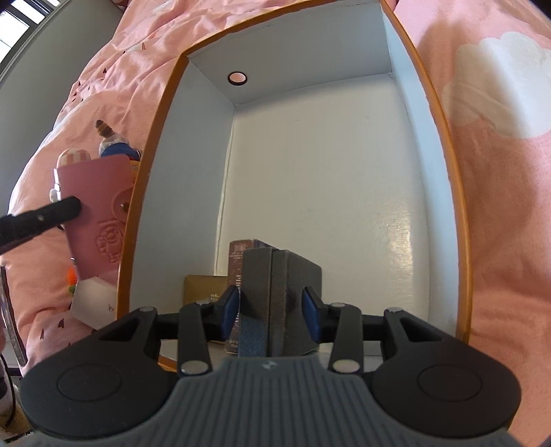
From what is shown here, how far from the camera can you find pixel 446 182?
11.1cm

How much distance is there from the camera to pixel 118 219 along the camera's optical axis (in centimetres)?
19.5

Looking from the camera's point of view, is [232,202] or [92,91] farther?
[92,91]

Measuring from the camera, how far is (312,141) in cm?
25.6

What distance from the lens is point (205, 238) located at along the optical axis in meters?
0.26

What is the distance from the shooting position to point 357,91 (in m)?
0.24

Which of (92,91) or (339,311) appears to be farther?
(92,91)

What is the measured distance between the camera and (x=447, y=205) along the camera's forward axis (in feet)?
0.38

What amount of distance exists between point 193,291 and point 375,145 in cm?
21.9

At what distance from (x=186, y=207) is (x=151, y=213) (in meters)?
0.04

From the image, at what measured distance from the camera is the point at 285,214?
0.25 metres

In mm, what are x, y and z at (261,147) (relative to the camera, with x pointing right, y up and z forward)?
(-10, 96, 283)

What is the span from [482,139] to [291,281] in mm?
165

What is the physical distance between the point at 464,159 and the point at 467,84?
0.07m

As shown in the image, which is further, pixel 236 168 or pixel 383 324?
pixel 236 168

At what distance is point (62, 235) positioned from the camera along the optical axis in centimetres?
28.2

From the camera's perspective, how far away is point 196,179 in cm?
25.1

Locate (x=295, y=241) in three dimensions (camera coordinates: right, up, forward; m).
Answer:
(0.023, -0.009, 0.239)

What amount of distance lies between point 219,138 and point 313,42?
6.09 inches

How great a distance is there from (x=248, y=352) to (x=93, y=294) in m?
0.21

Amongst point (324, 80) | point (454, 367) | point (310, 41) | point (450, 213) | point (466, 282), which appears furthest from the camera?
point (324, 80)

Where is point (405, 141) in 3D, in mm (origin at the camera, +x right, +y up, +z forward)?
(128, 86, 210)

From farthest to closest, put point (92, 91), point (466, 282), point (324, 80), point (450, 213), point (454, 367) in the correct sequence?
point (92, 91) → point (324, 80) → point (450, 213) → point (466, 282) → point (454, 367)
